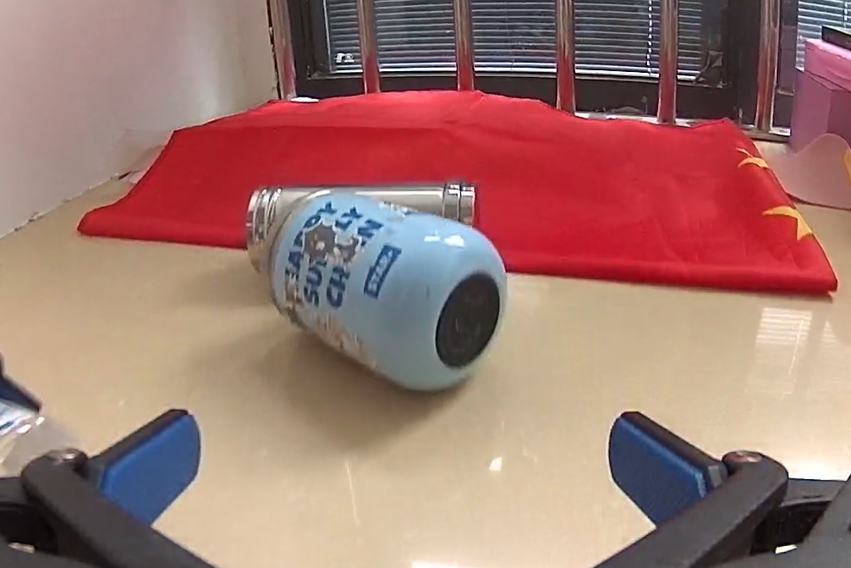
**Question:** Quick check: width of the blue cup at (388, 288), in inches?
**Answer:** approx. 3.0 in

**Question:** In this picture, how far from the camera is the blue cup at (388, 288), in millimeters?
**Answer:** approx. 269 mm

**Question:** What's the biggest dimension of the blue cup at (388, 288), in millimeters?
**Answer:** approx. 121 mm

